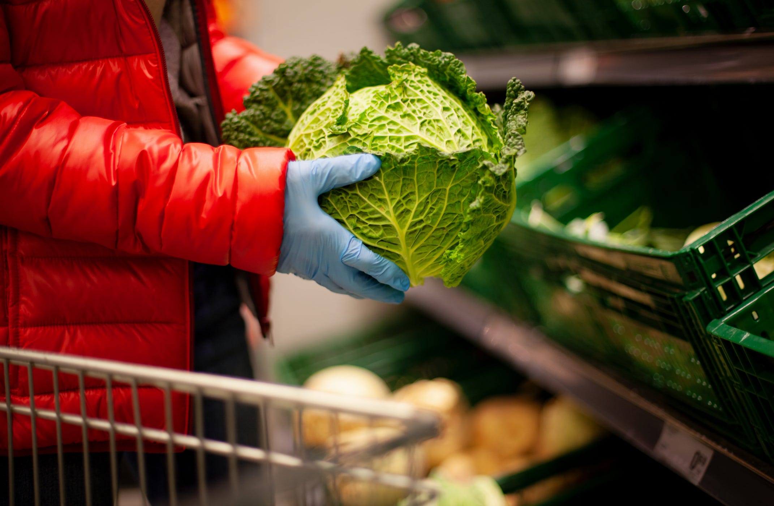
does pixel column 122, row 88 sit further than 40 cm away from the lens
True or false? True.
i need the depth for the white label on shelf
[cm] About 70.8 cm.
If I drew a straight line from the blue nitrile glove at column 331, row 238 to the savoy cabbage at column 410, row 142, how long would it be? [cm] About 11.4 cm.
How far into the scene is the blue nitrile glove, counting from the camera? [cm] About 64.3 cm.
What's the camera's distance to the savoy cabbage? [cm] About 65.1 cm.
